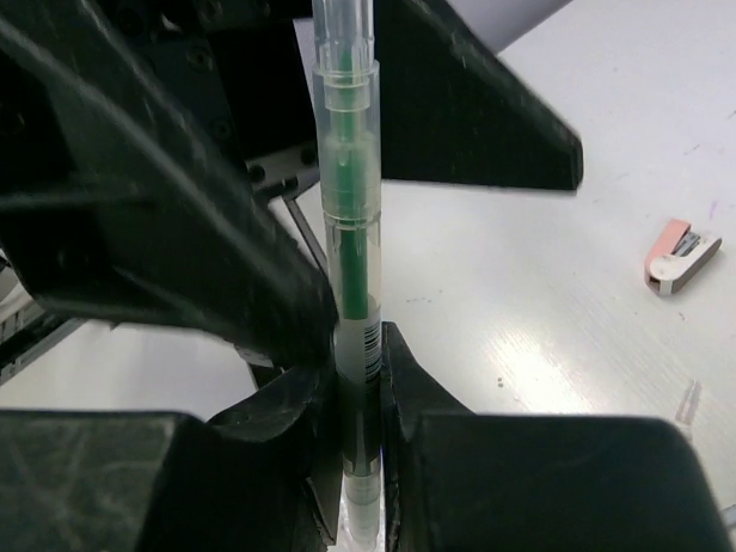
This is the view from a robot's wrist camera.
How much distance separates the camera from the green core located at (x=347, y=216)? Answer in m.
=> 0.091 m.
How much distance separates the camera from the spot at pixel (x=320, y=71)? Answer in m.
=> 0.080 m.
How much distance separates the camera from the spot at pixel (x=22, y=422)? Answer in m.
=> 0.034 m.
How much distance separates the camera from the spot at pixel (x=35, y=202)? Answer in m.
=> 0.096 m.
